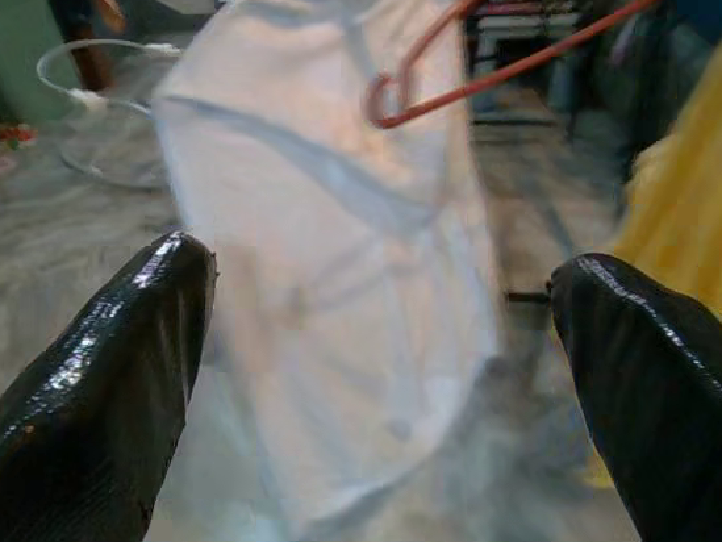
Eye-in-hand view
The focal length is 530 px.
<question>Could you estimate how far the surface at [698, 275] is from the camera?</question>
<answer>444 millimeters</answer>
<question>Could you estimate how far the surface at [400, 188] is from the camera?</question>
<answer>593 millimeters</answer>
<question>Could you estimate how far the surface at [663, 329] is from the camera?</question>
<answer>73 millimeters</answer>
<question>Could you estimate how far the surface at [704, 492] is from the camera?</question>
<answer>68 millimeters</answer>
